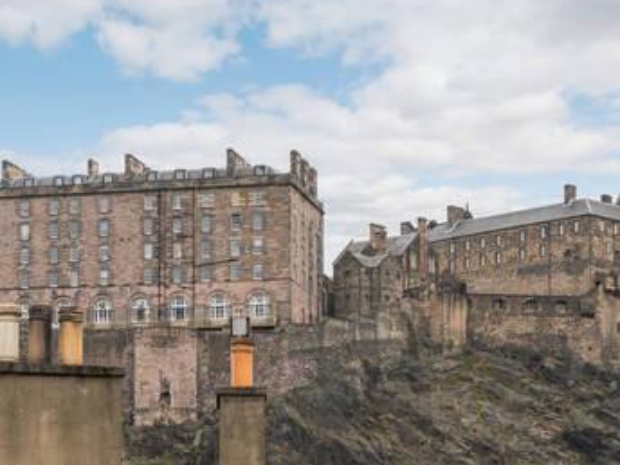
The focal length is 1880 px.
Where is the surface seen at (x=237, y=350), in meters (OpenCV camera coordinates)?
(-0.73, 1.18, 18.79)

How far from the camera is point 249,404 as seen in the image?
58.9 ft

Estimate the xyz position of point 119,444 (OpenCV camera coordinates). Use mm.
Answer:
(-1605, 1789, 15872)

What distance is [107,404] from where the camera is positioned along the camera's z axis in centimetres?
1573

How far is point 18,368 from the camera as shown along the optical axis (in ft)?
50.4

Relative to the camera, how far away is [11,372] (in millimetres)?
15401

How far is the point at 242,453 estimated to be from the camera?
17.9m

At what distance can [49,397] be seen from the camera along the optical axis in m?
15.6

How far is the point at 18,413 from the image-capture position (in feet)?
50.7

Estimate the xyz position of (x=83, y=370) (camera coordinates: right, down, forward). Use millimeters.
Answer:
(-1865, 1138, 15524)

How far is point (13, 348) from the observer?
1610 cm

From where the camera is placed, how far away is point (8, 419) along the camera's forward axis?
50.5ft
